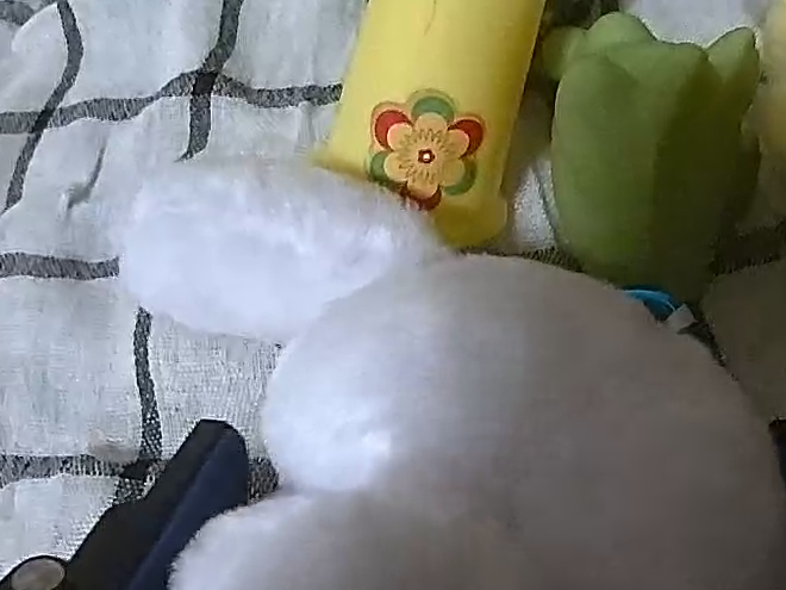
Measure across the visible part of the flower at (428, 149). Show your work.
Physical size ~ 1.8 cm
Opposite edges: (372, 139), (472, 158)
Apparent size = sqrt((472 - 372)**2 + (158 - 139)**2) = 102 px
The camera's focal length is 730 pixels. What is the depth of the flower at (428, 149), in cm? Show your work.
Distance = focal length * physical size / apparent size = 730 * 1.8 / 102 = 12.9 cm
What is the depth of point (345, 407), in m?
0.083
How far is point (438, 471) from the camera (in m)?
0.075
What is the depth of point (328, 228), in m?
0.113
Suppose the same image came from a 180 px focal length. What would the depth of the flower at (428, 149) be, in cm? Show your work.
Distance = focal length * physical size / apparent size = 180 * 1.8 / 102 = 3.2 cm
